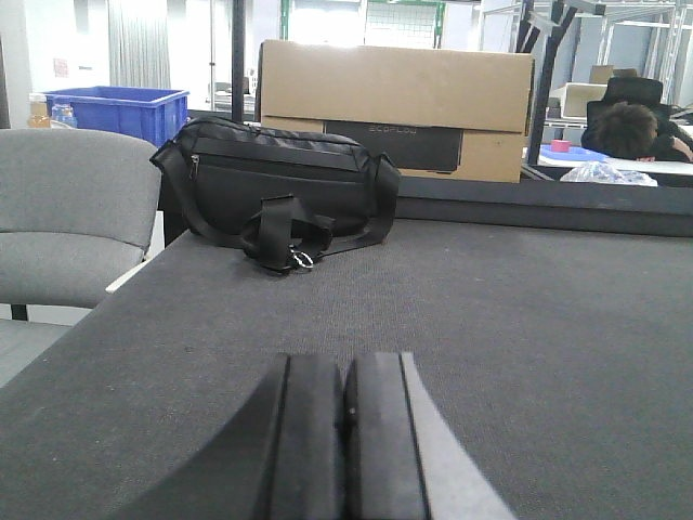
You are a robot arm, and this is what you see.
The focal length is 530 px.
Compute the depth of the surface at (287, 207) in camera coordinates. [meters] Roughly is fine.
0.66 meters
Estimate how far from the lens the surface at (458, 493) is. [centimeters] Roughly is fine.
7 centimeters
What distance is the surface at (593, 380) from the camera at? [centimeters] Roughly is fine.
44 centimeters
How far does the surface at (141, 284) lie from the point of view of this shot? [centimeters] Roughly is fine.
60 centimeters
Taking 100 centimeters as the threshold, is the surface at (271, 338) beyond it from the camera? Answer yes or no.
No
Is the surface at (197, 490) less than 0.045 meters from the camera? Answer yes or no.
No
